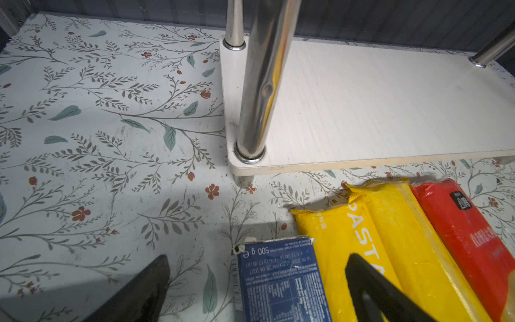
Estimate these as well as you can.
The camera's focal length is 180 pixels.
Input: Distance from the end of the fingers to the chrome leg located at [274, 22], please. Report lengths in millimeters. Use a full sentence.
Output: The fingertips are 107 mm from the chrome leg located at [274, 22].
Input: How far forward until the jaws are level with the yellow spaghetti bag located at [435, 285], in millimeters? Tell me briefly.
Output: I'd say 40 mm.
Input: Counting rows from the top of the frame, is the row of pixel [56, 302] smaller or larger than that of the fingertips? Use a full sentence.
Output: The row number is larger for pixel [56, 302].
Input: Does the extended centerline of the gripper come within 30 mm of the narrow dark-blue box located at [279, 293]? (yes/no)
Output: no
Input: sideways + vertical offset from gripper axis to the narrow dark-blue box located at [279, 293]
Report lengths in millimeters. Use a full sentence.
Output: It's 18 mm right and 66 mm down in the gripper's frame.
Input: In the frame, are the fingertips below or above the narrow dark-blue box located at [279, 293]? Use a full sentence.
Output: In the frame, the fingertips are above the narrow dark-blue box located at [279, 293].
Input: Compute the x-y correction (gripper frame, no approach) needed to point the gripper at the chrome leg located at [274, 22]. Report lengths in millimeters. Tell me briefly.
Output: It's 7 mm right and 102 mm up.
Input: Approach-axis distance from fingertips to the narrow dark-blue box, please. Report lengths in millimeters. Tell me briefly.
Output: About 22 mm along the axis.
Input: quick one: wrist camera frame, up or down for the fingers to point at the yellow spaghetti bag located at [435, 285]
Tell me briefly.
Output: Down from the camera's view.
